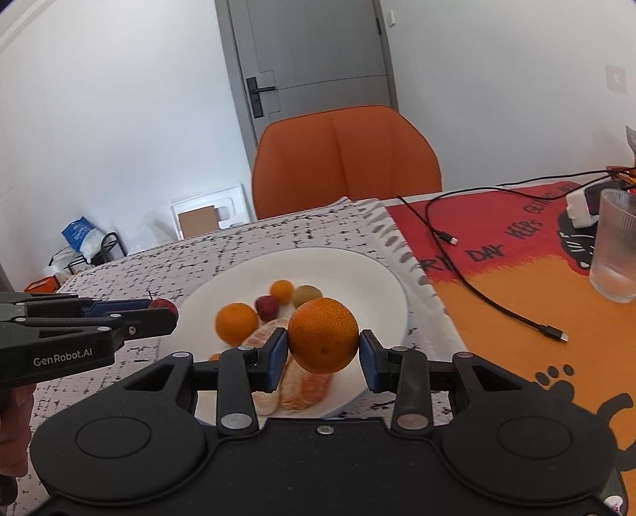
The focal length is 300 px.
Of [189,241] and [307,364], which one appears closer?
[307,364]

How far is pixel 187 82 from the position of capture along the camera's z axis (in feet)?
4.422

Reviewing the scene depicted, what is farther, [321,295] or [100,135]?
[100,135]

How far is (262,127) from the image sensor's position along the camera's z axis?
1526mm

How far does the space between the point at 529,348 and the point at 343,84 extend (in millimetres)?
1627

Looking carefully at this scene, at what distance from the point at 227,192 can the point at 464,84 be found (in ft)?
4.406

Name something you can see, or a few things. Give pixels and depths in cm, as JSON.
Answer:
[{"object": "orange", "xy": [324, 335], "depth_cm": 13.3}]

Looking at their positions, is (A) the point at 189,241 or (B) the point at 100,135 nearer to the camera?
(A) the point at 189,241

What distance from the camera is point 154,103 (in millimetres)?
1375

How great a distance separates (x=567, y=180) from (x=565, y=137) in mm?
108

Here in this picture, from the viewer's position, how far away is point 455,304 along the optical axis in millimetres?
259

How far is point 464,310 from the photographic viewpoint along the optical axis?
0.250 metres

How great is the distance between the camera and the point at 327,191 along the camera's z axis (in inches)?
29.62

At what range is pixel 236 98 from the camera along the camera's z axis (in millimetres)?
1426

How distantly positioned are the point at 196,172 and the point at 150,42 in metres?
0.890

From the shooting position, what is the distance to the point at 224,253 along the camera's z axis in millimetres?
420

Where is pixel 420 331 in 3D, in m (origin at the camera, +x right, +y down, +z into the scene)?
(0.083, 0.059, 0.229)

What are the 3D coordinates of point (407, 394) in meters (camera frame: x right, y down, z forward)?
(0.022, 0.034, 0.067)
